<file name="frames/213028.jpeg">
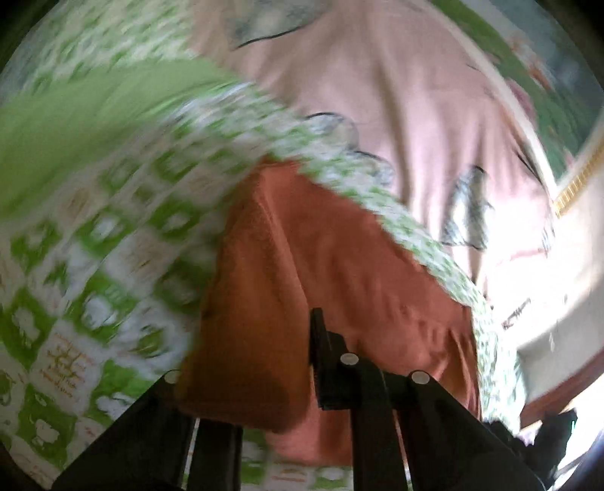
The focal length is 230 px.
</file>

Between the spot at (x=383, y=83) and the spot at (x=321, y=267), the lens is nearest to the spot at (x=321, y=267).
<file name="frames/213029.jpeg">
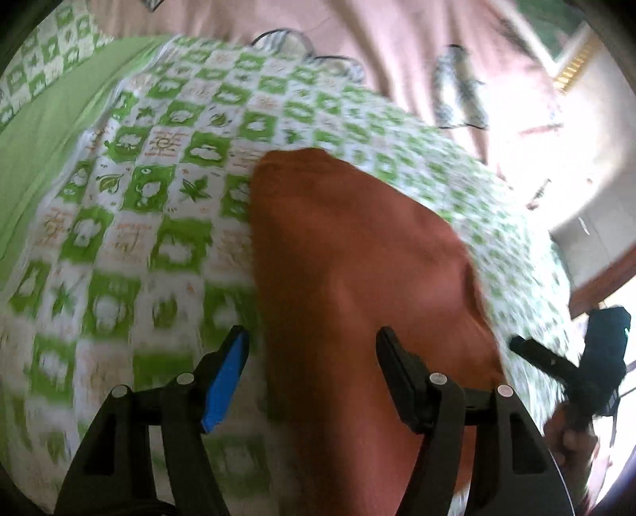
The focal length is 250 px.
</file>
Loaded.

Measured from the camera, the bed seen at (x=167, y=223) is 5.8 in away.
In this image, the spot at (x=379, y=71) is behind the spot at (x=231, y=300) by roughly 6.2 in.
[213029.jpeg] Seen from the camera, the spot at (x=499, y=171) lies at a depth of 18.8 in.
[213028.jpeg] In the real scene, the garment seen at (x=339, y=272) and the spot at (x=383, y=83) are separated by 12.2 in, point to point.
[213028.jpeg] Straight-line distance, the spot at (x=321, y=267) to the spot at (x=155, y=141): 8.5 in.
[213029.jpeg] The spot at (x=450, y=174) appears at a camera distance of 14.0 in.
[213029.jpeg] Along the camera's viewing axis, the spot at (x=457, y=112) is 14.4 in out.
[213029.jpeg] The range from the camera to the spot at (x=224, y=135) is 7.6 in.
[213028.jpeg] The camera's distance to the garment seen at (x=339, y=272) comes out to 9.0 in.
